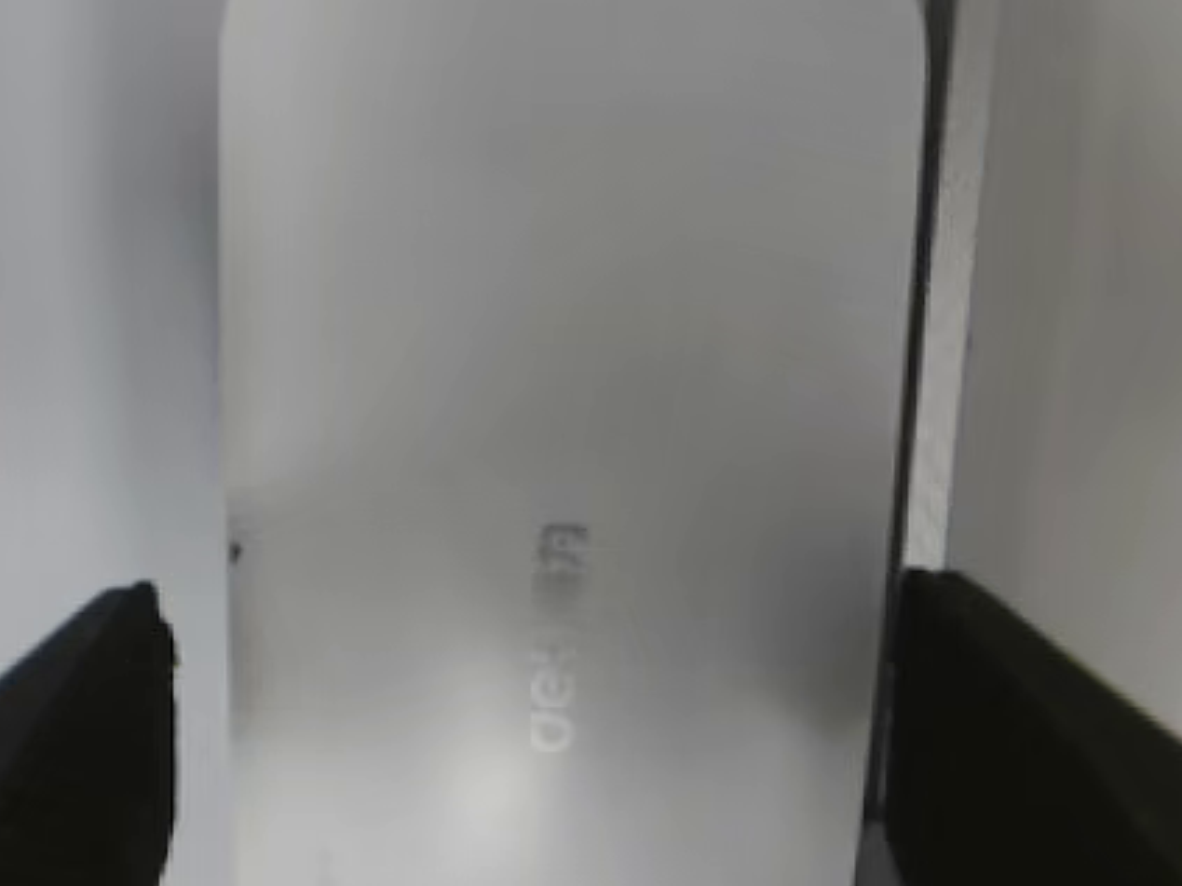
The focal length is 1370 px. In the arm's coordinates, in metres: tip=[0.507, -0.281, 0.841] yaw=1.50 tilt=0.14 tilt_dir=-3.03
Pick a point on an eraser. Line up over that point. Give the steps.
Eraser: pixel (560, 325)
Going straight down, the gripper lands at: (525, 615)
Gap right in the image ≈ 0.003 m
Gap up in the image ≈ 0.028 m
Image right, in the arm's axes = (cos(yaw), sin(yaw)) = (cos(1.50), sin(1.50)) = (0.071, 0.997)
Image up, in the arm's axes = (-sin(yaw), cos(yaw)) = (-0.997, 0.071)
Move = gap right × image right + gap up × image up = 0.003 × (0.071, 0.997) + 0.028 × (-0.997, 0.071) = (-0.028, 0.005) m
Goal = tip + move = (0.507, -0.281) + (-0.028, 0.005) = (0.479, -0.276) m
Distance to move = √((-0.028)² + 0.005²) = 0.028 m
Lined up already (within 0.02 m)? 0.028 ≥ 0.02, so no
